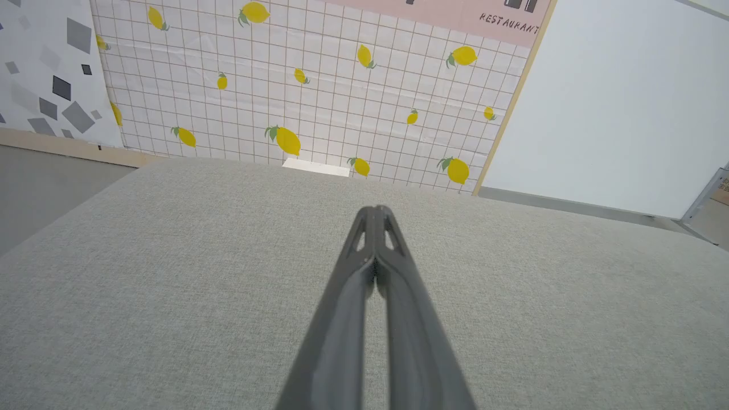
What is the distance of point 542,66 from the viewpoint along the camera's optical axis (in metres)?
0.944

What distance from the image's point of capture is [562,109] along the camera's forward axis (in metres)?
1.017

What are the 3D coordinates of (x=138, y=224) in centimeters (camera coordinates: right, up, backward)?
(-24.2, -3.2, -29.6)

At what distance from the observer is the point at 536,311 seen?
0.267m

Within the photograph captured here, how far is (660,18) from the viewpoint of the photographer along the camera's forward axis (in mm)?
854

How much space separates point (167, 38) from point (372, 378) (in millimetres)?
1009

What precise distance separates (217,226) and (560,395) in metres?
0.349

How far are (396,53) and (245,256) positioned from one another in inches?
29.05

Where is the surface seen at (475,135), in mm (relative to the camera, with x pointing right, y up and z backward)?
(370, 197, -914)

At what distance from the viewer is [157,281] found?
23.6cm

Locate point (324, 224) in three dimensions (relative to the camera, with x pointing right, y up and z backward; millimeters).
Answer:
(-45, -35, -335)

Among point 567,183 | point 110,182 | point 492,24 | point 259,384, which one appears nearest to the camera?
point 259,384

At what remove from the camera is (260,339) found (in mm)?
206

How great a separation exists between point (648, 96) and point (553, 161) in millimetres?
388

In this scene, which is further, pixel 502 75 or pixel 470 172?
pixel 470 172

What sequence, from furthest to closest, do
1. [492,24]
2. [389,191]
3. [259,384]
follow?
[492,24] > [389,191] > [259,384]

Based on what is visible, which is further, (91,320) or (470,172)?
(470,172)

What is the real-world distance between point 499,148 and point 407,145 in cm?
42.5

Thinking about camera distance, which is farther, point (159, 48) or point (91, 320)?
point (159, 48)

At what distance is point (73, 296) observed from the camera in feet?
0.697

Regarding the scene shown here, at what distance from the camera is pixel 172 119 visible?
0.916 metres

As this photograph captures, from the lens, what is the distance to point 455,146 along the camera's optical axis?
0.934 meters

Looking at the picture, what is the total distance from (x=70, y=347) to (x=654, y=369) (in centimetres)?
46.7
